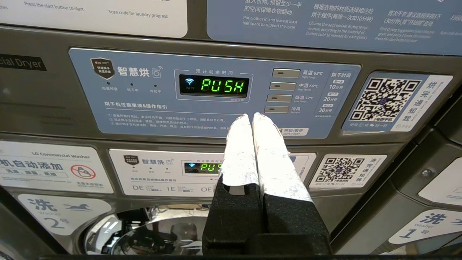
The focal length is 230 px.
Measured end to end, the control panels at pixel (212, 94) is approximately 11.1 inches.
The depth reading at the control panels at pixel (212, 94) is 9.7 inches.
